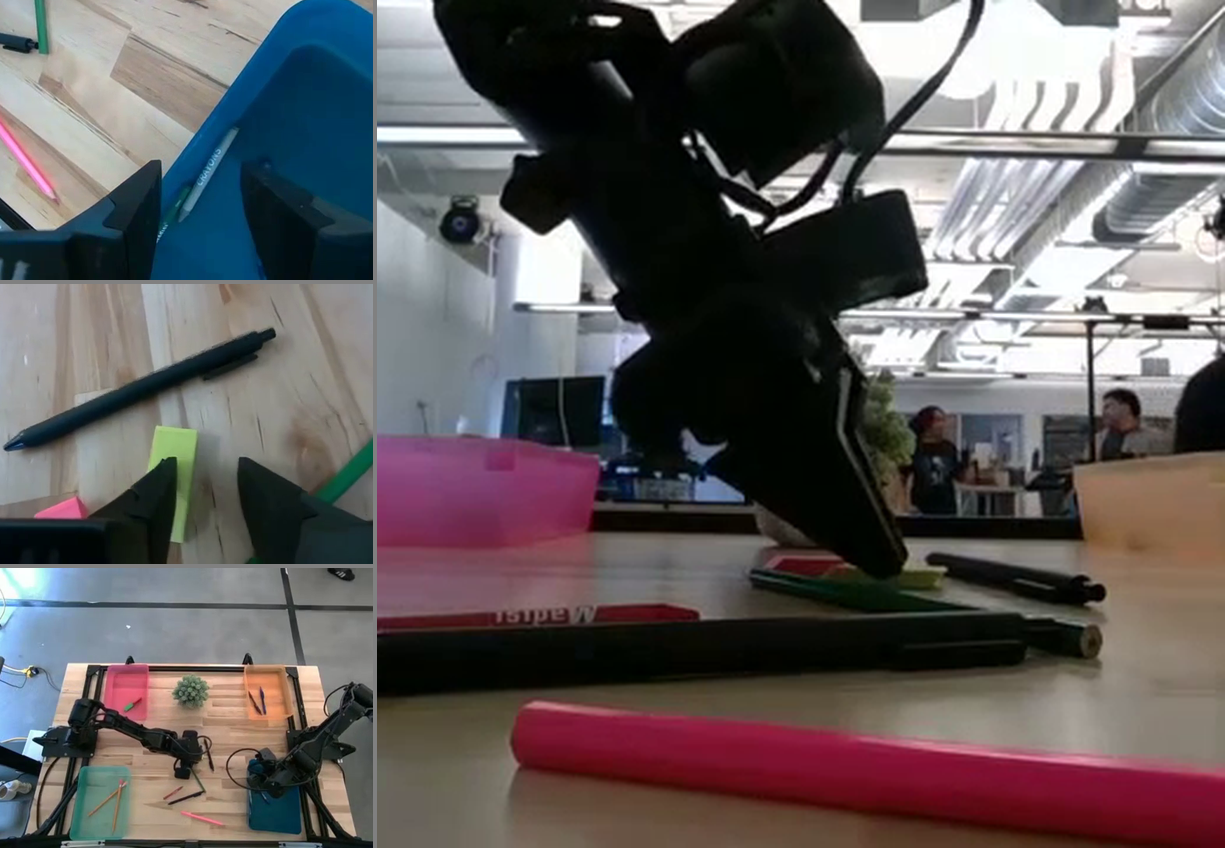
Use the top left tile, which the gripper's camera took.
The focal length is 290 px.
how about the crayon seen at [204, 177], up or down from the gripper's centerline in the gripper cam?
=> Down
